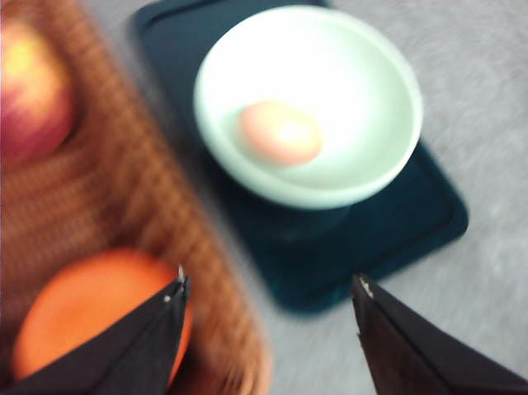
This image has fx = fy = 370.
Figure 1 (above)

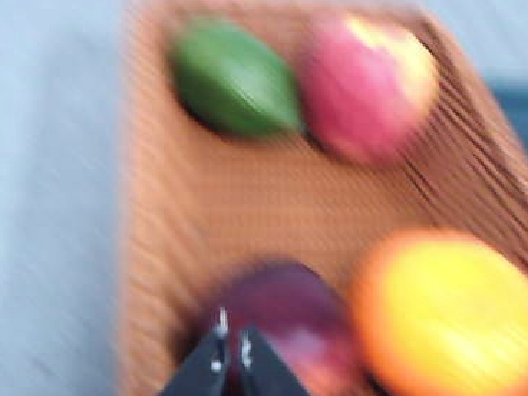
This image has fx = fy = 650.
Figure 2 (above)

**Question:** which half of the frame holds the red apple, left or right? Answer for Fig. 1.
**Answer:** left

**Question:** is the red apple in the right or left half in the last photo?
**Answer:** right

